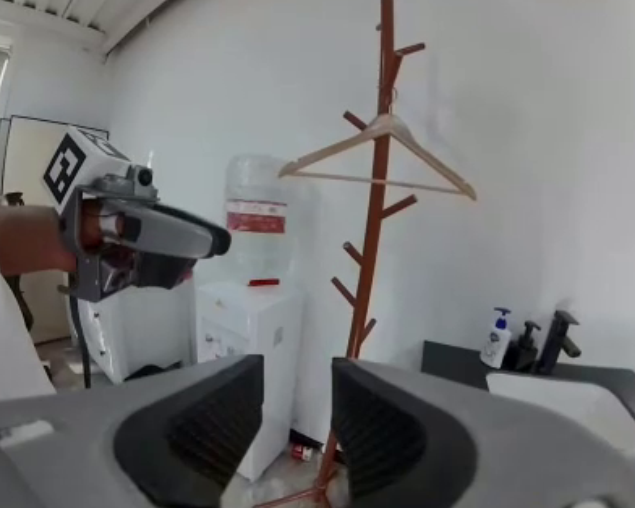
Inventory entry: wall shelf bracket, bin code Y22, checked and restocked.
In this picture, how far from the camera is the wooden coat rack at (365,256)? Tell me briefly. That's 54.1 centimetres.
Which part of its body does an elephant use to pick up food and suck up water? An elephant uses its trunk.
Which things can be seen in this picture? In view are a coat rack with a hanger, a water dispenser with a large bottle, a sink with a black faucet, a white pump bottle, a hand holding a gripper device, and black gripper jaws in front.
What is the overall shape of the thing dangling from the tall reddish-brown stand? It is roughly triangular, with two sloping arms and a straight bar across the bottom.
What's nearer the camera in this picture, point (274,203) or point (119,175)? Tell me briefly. Point (119,175) is closest.
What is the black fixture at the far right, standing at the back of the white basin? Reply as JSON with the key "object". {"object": "faucet"}
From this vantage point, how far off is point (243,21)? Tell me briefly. Roughly 92.7 centimetres.
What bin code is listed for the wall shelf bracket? The bin code listed is Y22.
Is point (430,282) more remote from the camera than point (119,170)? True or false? True
